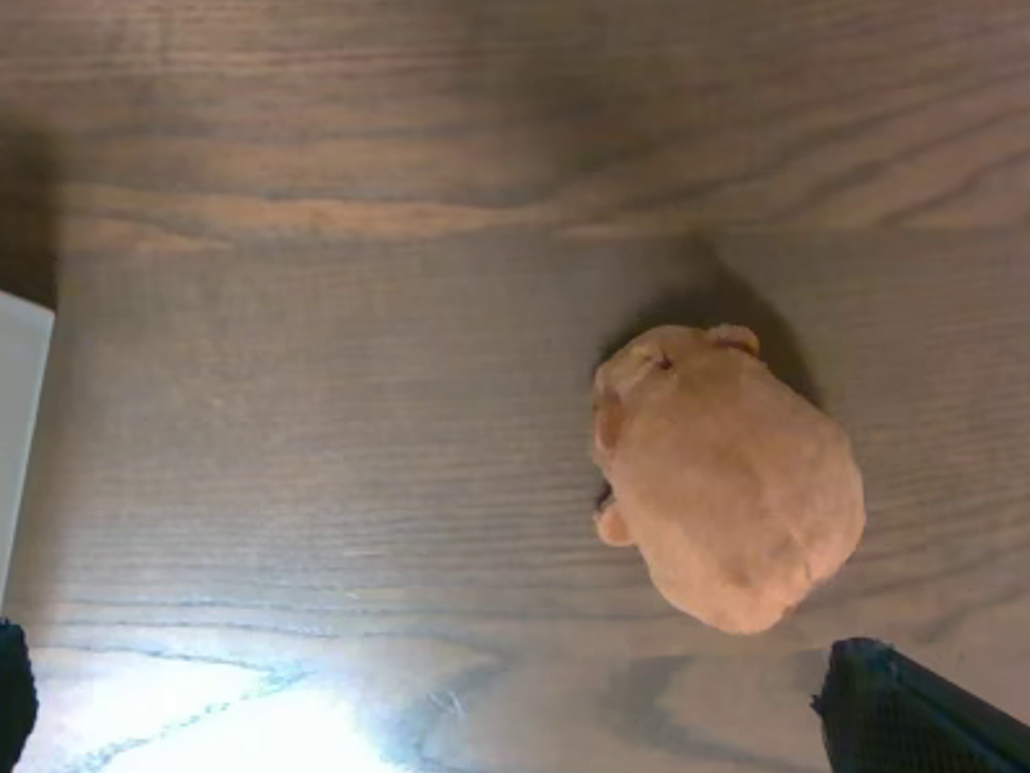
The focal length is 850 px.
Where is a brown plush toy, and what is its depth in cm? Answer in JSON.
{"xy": [724, 459], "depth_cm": 28.2}
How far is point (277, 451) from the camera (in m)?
0.36
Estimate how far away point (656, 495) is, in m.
0.29
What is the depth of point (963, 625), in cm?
35.5
